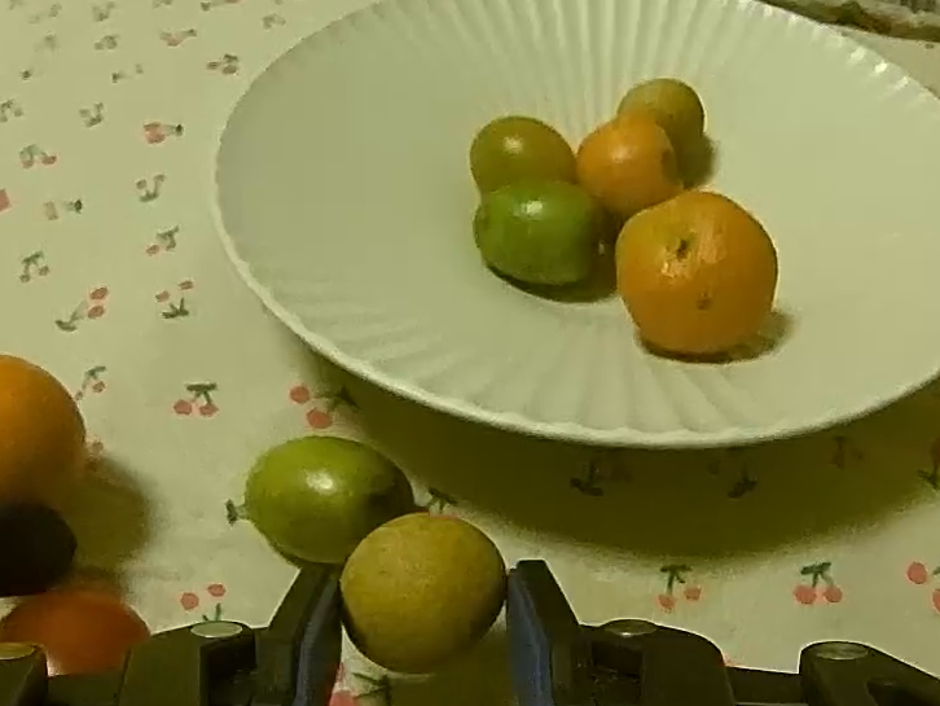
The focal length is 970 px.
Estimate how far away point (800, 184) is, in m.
0.27
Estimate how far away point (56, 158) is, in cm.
32.2
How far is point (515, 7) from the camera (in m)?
0.31
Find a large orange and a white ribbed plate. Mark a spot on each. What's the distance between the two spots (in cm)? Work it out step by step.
Large orange: at (698, 270), depth ≈ 20.1 cm
White ribbed plate: at (346, 200), depth ≈ 25.8 cm
Difference in the image plane ≈ 8.4 cm
Depth difference = 25.8 - 20.1 = 5.7 cm
Distance = √(difference in the image plane² + depth difference²) = √(8.4² + 5.7²) = 10.2 cm
